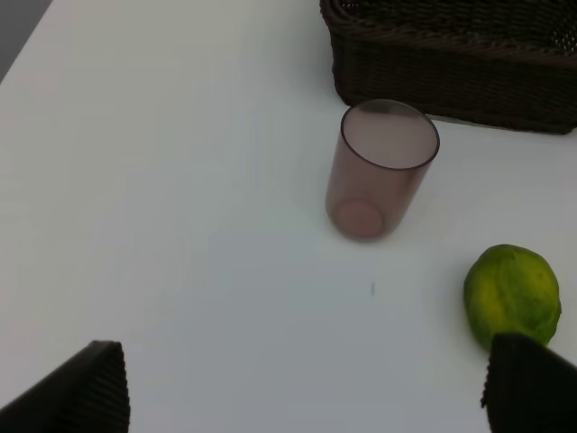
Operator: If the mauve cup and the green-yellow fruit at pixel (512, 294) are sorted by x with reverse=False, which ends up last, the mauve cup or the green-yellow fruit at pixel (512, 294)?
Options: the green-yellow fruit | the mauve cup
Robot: the green-yellow fruit
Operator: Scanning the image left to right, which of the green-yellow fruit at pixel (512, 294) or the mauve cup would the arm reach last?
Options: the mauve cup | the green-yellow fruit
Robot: the green-yellow fruit
